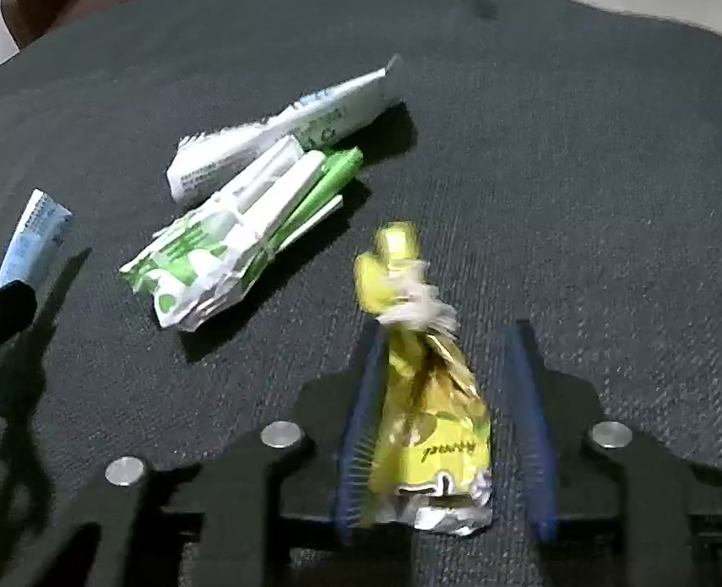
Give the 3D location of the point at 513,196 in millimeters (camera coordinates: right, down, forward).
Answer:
(51, -32, 168)

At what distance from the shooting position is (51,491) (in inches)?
5.79

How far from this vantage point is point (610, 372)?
0.13 metres

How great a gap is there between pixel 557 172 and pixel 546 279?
46mm

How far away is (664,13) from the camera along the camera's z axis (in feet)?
3.79

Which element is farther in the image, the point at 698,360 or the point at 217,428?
the point at 217,428

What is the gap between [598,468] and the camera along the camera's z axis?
72 mm

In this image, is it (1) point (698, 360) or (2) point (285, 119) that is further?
(2) point (285, 119)

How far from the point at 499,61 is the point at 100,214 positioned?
20.1 centimetres

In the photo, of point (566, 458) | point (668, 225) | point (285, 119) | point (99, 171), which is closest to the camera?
point (566, 458)

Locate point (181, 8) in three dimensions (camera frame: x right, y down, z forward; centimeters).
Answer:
(-16.8, -23.7, 38.8)

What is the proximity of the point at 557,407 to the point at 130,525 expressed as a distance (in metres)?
0.07

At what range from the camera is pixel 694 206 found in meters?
0.14

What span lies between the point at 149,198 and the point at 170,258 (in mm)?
80

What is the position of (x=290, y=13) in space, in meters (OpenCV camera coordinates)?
(-0.055, -0.187, 0.319)

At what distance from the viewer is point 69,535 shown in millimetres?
61

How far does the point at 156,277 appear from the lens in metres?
0.15

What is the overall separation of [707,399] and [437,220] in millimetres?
102

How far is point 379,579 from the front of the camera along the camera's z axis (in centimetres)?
11.4

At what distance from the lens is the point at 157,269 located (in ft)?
0.51

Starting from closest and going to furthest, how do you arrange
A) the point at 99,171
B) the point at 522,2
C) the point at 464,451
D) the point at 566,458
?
the point at 566,458
the point at 464,451
the point at 99,171
the point at 522,2

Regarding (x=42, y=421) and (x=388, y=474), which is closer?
(x=388, y=474)

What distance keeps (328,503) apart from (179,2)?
469mm
